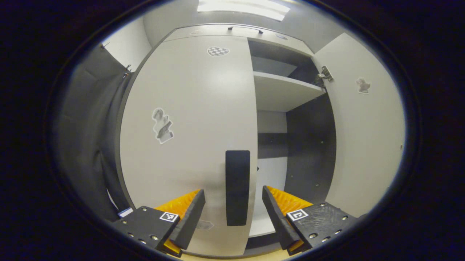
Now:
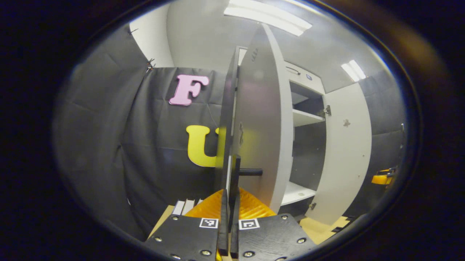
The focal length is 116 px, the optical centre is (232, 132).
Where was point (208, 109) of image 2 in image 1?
hidden
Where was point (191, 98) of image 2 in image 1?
hidden
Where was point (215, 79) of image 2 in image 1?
hidden
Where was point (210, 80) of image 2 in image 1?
hidden
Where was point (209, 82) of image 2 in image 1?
hidden
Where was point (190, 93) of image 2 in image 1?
hidden
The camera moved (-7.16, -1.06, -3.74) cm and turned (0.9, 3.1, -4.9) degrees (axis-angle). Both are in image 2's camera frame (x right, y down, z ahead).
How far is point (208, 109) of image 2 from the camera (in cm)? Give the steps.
Match in image 1: hidden, so can't triangulate
Depth: about 23.7 cm
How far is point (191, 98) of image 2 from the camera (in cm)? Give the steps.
Match in image 1: hidden, so can't triangulate
Depth: about 23.3 cm
